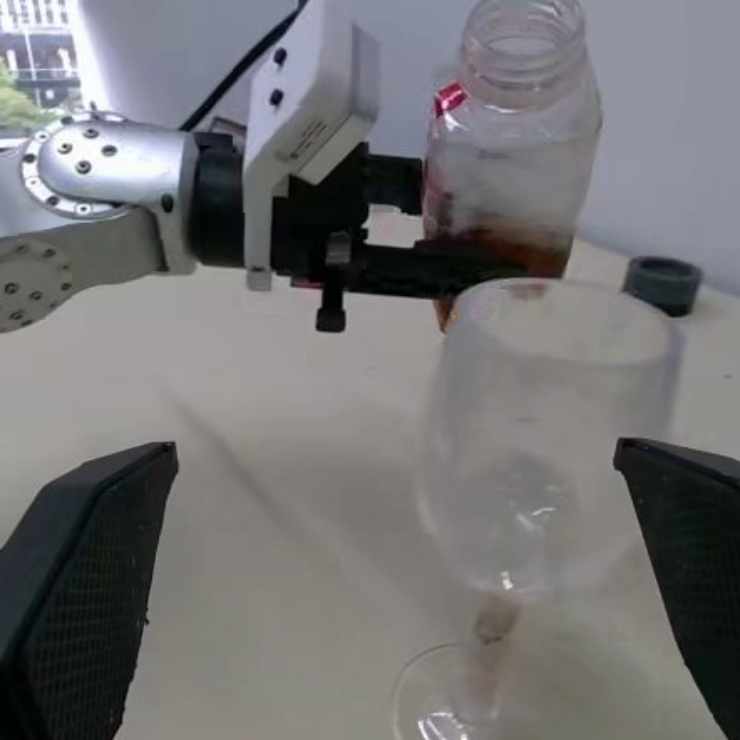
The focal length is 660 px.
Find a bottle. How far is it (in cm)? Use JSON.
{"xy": [508, 133], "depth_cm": 22.4}
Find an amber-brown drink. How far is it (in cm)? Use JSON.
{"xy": [543, 260], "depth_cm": 26.1}
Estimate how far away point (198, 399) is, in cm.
45.4
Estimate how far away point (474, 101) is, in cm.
22.2
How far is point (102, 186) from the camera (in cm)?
24.9
